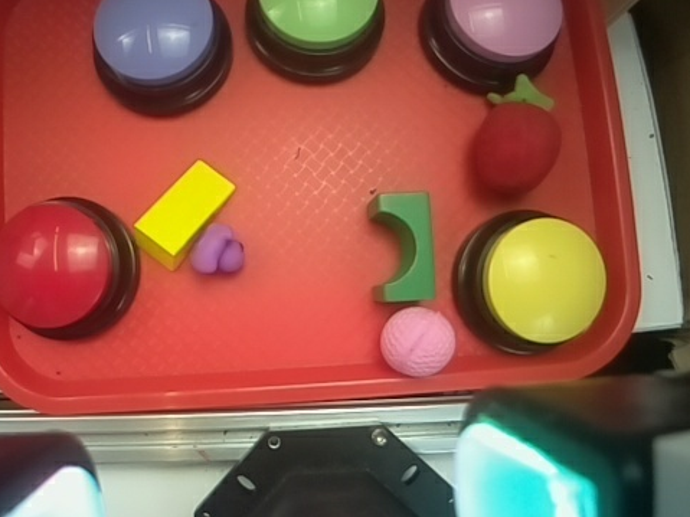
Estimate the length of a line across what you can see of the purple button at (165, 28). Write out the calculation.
Actual size: about 7.6 cm
Edge pixels: (94, 28), (213, 28)
Apparent size = 213 - 94 = 119 px
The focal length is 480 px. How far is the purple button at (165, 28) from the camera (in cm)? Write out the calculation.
Distance from the camera = focal length * actual size / apparent size = 480 * 7.6 / 119 = 30.7 cm
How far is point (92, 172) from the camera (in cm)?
31.9
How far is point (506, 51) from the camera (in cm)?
29.3
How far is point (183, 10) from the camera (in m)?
0.290
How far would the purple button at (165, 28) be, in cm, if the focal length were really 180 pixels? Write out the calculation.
Distance from the camera = focal length * actual size / apparent size = 180 * 7.6 / 119 = 11.5 cm
